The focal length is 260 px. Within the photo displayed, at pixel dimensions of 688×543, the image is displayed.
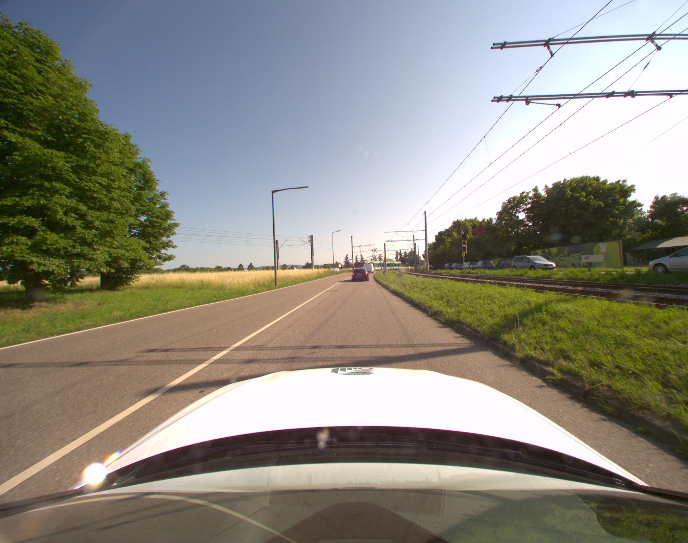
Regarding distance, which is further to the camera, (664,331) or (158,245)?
(158,245)

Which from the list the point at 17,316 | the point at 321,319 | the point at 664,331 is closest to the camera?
the point at 664,331

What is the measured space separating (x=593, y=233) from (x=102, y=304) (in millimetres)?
57450

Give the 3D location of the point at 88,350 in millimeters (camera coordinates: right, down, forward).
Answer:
(-5214, 1584, 5159)

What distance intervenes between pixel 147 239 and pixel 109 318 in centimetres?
1260

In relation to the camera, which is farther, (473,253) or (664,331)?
(473,253)

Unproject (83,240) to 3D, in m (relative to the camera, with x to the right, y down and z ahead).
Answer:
(-10.63, -1.18, 10.31)

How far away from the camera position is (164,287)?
20.3 m

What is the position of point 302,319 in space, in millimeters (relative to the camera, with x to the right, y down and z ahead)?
(-1400, 1466, 7743)

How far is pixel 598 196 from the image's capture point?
138 feet

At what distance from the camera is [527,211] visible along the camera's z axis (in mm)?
48878

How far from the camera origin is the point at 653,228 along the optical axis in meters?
40.4

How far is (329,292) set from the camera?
15886 millimetres

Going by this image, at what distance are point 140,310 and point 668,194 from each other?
66.7 meters

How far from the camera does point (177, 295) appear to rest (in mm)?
15140

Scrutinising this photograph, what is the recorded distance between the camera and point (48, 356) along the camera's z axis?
4757mm

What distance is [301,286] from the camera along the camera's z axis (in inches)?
869

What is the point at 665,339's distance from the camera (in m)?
3.06

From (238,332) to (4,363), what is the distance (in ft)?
12.4

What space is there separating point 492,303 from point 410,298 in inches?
187

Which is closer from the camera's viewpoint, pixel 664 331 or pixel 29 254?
pixel 664 331

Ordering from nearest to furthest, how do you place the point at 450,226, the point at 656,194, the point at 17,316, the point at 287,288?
the point at 17,316 → the point at 287,288 → the point at 656,194 → the point at 450,226

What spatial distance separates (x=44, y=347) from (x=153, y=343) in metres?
2.23
